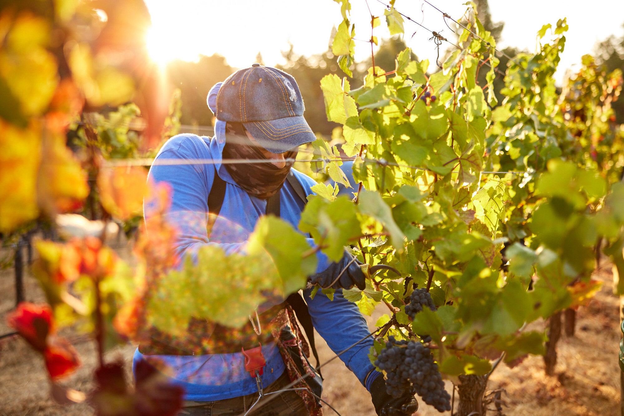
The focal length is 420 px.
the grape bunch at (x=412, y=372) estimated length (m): 0.16
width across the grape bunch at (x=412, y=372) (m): 0.10
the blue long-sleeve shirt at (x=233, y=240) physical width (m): 0.55
